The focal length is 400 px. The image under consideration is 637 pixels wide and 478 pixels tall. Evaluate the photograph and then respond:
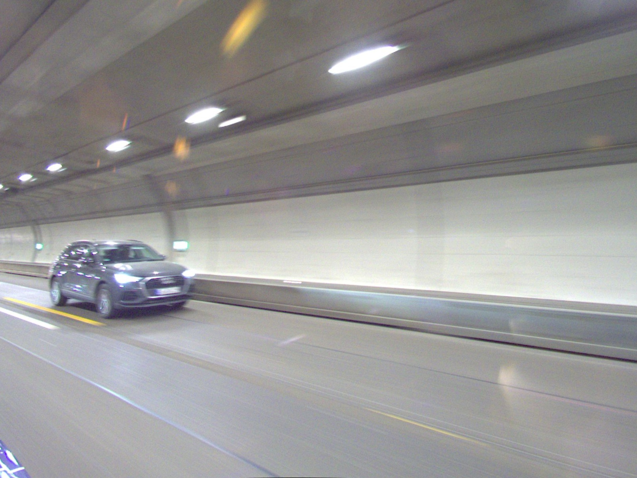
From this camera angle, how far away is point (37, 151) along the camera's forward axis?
1564 centimetres

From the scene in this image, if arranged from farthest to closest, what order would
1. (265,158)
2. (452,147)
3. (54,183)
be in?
(54,183)
(265,158)
(452,147)

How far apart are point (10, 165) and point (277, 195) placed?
13435 millimetres

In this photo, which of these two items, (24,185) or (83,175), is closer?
(83,175)

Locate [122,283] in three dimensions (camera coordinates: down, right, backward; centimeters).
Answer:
(102, -460, -912)

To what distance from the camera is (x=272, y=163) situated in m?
14.1

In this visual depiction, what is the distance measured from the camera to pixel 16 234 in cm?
3428

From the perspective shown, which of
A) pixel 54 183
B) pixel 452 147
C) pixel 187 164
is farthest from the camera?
pixel 54 183

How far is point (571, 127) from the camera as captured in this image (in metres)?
8.98

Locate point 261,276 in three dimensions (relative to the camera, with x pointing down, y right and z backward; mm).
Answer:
(1412, -2200, -15299)

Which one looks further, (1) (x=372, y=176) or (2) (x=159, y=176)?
(2) (x=159, y=176)

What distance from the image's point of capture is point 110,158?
1617 cm

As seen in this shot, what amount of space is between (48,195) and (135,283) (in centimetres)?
2161

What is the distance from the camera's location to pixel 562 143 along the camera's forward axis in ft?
30.2

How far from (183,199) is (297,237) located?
6874 mm

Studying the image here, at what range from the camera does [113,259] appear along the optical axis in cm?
992

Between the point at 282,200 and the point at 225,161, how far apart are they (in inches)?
110

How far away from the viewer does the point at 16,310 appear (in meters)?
8.73

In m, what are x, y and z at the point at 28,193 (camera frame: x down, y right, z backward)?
(-2.92, -19.18, -25.32)

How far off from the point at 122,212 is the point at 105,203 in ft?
5.23

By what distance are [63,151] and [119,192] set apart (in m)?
6.00

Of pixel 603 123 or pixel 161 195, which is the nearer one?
pixel 603 123

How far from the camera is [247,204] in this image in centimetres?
1587
